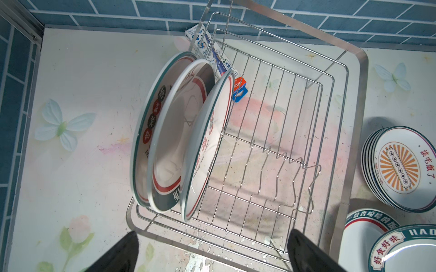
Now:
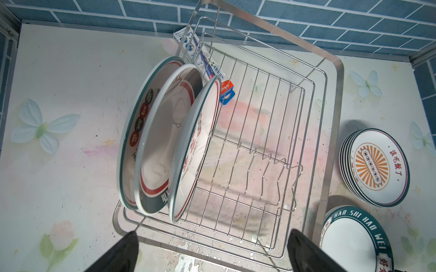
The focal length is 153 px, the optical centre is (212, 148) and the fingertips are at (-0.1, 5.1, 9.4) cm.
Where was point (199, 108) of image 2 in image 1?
[212, 104]
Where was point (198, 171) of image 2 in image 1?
[210, 170]
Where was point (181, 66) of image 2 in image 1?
[194, 62]
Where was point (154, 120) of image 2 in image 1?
[167, 116]
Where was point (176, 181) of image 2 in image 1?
[188, 179]
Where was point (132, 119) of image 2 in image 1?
[145, 116]
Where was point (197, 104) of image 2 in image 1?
[209, 101]
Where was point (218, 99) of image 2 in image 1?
[230, 96]
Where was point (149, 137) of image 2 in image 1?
[162, 134]
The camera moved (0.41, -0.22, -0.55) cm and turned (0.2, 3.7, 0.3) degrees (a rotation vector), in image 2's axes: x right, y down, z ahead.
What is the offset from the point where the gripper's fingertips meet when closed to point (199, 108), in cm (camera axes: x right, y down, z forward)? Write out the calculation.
In image 1: (212, 104)
Lens distortion: small
With the camera's turn undone = (212, 104) rotated by (-0.2, -3.7, -0.3) degrees = (202, 105)
Disparity in x = 202 - 199 = 3 px, too small to triangulate
Depth ≈ 14.0 cm
Right of the camera ≈ -1.1 cm
Down from the camera ≈ -3.5 cm
From the fingertips = (right, down, depth) - fingertips = (-1.1, -3.5, 14.0) - (-0.1, 5.1, 9.4) = (-1.0, -8.6, 4.6) cm
Is that point where the fingertips would close? no
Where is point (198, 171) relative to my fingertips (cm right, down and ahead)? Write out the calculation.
In image 1: (210, 170)
Lens distortion: small
With the camera's turn undone = (210, 170) rotated by (-0.2, -3.7, -0.3) degrees = (200, 171)
Disparity in x = 200 - 198 = 2 px, too small to triangulate
Depth ≈ 32.5 cm
Right of the camera ≈ -2.8 cm
Down from the camera ≈ 4.6 cm
From the fingertips = (right, down, depth) - fingertips = (-2.8, 4.6, 32.5) - (-0.1, 5.1, 9.4) = (-2.7, -0.5, 23.1) cm
Is that point where the fingertips would close? no
